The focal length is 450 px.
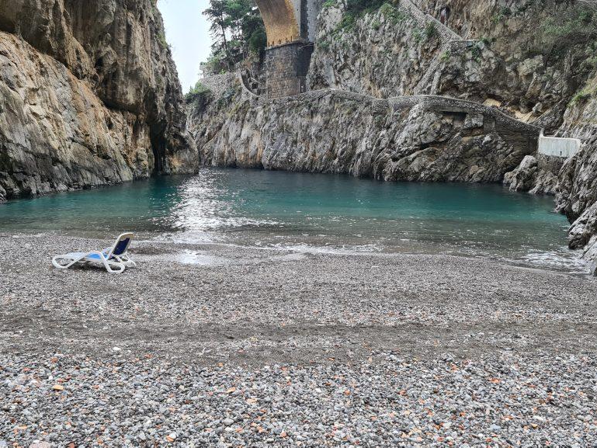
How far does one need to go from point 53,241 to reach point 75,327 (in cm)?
788

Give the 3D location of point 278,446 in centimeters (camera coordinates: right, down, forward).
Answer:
(-17, 178, 361)

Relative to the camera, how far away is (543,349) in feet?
19.6

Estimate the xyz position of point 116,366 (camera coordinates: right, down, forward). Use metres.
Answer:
(-1.97, 1.55, 4.76)

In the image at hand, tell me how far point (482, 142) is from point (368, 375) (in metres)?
38.6

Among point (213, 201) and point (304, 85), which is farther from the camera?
point (304, 85)

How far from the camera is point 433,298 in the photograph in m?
8.22

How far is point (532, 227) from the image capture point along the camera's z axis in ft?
59.4

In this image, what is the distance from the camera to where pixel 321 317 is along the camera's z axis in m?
6.91

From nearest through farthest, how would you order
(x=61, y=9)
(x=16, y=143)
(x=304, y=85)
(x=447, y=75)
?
(x=16, y=143) → (x=61, y=9) → (x=447, y=75) → (x=304, y=85)

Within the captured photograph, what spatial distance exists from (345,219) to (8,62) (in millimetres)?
19063

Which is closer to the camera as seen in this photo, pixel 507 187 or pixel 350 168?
pixel 507 187

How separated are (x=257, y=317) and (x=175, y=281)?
102 inches

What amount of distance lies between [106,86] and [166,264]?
28836 millimetres

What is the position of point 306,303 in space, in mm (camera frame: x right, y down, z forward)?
(119, 1333, 7652)

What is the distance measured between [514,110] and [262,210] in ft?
98.0

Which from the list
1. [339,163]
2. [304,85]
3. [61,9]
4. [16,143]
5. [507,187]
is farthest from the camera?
[304,85]

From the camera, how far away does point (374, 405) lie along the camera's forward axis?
14.2 feet

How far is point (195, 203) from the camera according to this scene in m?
24.0

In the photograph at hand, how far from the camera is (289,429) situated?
3.84 m

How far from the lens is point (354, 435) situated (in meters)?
3.84

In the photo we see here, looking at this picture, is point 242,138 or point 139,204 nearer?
point 139,204

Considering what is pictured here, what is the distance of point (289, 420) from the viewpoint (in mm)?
3983
